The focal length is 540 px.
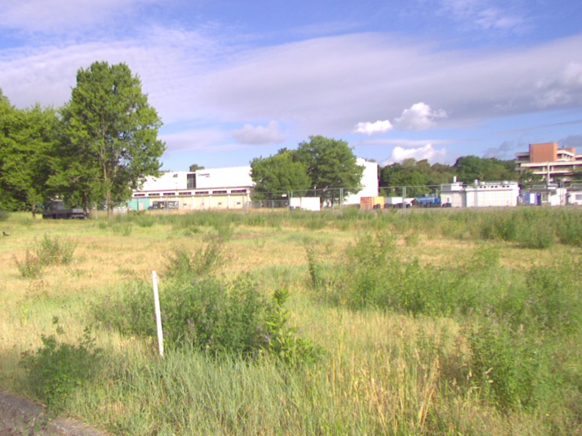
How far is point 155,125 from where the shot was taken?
1555 inches

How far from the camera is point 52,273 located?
11159 mm

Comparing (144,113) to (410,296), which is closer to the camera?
(410,296)

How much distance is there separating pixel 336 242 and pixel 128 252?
6.39m

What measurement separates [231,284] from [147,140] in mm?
28648

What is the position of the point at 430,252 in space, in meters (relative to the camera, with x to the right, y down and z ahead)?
(3.37, 0.81, 14.34)

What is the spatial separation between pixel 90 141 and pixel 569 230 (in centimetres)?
2895

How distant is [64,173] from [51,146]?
4656mm

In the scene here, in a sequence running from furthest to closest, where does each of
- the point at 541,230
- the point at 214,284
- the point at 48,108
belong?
the point at 48,108 → the point at 541,230 → the point at 214,284

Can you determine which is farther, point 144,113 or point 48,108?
point 48,108

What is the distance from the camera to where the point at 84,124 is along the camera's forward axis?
123 feet

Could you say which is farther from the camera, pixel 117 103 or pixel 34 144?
pixel 34 144

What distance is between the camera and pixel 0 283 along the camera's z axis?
31.2ft

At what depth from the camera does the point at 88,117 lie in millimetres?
38554

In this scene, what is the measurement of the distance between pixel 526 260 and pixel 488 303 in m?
5.97

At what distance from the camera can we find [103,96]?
34.6m

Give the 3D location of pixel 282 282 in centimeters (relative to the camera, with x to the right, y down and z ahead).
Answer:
(-15, 99, 869)

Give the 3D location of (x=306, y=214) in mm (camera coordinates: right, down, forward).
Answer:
(740, -181, 29946)

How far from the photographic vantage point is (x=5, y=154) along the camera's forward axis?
41704 millimetres

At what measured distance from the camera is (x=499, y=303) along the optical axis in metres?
6.91

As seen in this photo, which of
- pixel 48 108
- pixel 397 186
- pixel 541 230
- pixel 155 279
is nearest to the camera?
pixel 155 279

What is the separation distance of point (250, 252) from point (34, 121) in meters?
36.4

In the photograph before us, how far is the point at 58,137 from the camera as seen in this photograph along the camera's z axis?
130 ft
